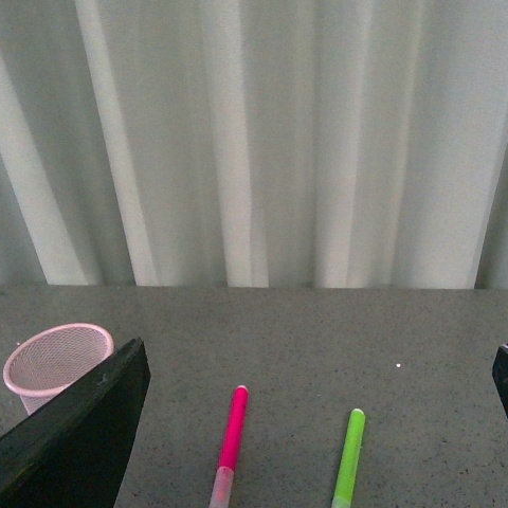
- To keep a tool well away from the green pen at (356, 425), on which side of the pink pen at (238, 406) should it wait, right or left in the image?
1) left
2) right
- 1
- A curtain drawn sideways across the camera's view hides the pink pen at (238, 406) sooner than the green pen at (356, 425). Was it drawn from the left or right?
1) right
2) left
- 2
